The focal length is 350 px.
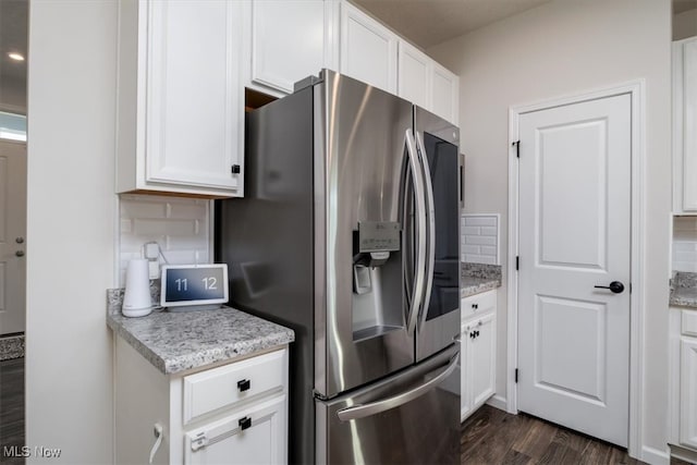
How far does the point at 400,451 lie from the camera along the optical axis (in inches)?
51.4

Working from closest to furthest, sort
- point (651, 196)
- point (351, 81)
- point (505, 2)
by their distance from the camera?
1. point (351, 81)
2. point (651, 196)
3. point (505, 2)

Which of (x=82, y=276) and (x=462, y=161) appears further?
(x=462, y=161)

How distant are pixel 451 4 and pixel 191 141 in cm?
203

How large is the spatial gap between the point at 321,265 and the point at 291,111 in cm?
56

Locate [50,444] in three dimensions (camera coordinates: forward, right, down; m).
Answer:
(1.35, -1.14, 0.82)

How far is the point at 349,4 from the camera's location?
182cm

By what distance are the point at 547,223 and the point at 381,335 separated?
1665mm

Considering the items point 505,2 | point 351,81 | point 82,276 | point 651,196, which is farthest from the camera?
point 505,2

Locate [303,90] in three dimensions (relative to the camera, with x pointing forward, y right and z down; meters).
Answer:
(1.19, -0.15, -0.48)

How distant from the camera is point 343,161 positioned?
1.15 m

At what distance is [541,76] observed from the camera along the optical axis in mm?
2371

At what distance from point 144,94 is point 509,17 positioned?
8.16 ft

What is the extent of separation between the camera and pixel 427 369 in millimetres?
1455

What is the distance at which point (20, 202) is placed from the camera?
131 centimetres

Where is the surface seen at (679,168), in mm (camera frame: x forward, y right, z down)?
(1959, 1842, -358)

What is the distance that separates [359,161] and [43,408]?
1512mm

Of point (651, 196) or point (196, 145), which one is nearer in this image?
point (196, 145)

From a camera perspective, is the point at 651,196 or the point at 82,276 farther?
the point at 651,196

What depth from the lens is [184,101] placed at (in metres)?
1.28

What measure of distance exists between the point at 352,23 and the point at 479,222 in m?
1.63

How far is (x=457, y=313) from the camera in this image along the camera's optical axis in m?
1.71

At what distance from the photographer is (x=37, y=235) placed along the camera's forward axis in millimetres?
1316
